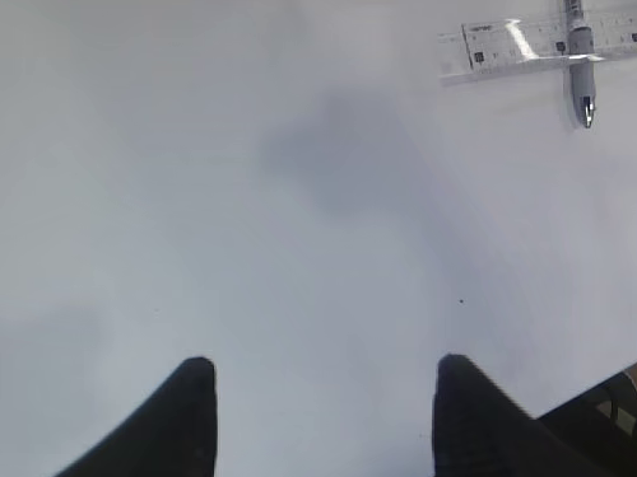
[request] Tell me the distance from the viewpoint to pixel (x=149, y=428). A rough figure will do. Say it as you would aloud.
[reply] nine centimetres
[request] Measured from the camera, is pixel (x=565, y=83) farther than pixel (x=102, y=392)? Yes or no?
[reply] yes
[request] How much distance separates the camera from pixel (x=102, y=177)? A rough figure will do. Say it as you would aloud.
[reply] thirty-two centimetres
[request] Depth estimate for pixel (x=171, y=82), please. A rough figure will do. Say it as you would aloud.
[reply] thirty-three centimetres
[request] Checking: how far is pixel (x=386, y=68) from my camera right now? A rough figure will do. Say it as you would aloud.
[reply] thirty-five centimetres
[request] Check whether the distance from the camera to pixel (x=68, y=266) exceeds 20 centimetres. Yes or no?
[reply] yes
